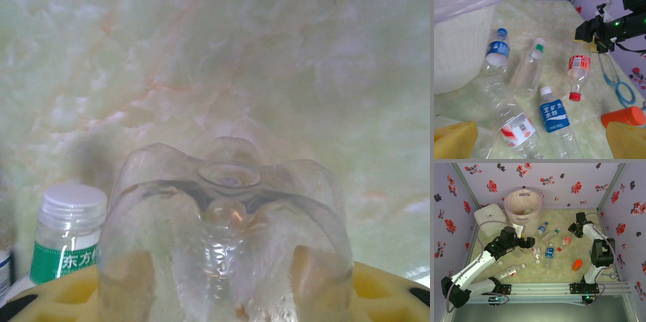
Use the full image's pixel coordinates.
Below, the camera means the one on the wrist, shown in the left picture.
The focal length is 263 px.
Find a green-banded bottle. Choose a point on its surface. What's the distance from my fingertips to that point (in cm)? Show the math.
Where the fingertips would meet: pixel (221, 263), depth ≈ 9.3 cm
Green-banded bottle: pixel (68, 235), depth ≈ 16.1 cm
Forward = object depth - fingertip depth = 16.1 - 9.3 = 6.8 cm
Right of the fingertips ≈ -9.4 cm
Down from the fingertips ≈ 0.9 cm
Straight-line distance = sqrt(forward^2 + right^2 + down^2) = sqrt(6.8^2 + (-9.4)^2 + 0.9^2) = 11.6 cm
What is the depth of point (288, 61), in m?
0.155
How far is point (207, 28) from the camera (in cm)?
16.8
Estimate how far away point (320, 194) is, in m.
0.157
